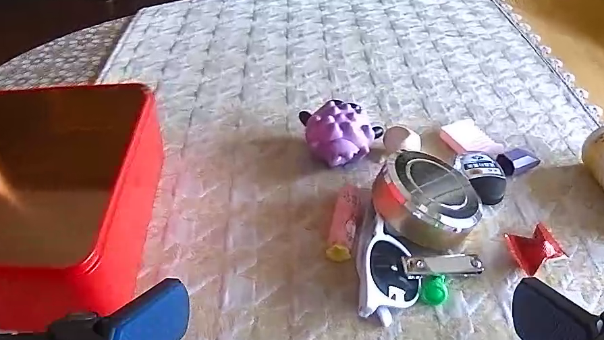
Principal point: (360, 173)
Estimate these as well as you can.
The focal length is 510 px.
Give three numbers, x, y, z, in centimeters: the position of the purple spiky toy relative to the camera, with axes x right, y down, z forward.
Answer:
(-1.0, -2.1, 37.1)
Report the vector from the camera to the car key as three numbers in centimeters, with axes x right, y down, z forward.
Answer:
(10.1, 0.8, 38.3)
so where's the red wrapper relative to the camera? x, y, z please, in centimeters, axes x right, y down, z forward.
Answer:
(12.1, 5.7, 31.8)
